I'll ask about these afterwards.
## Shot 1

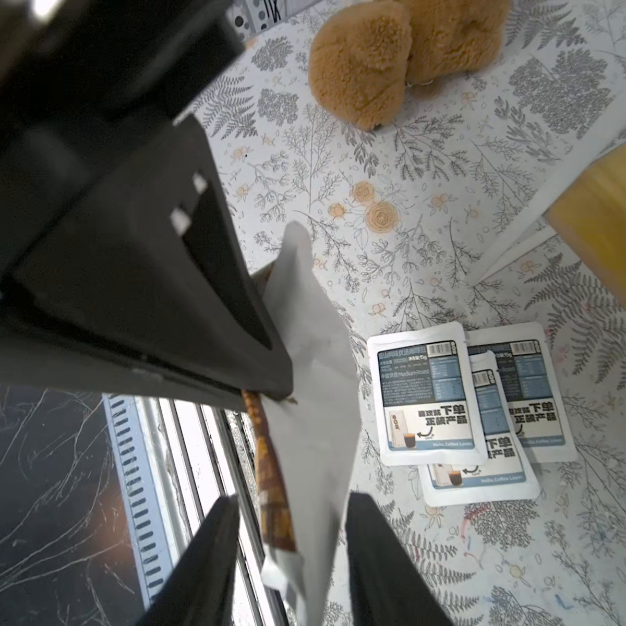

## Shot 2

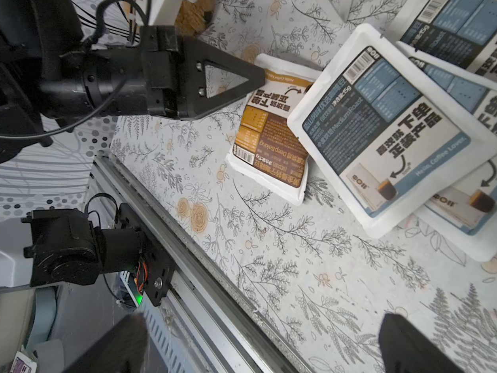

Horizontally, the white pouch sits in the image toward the right.
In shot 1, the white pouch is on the right.
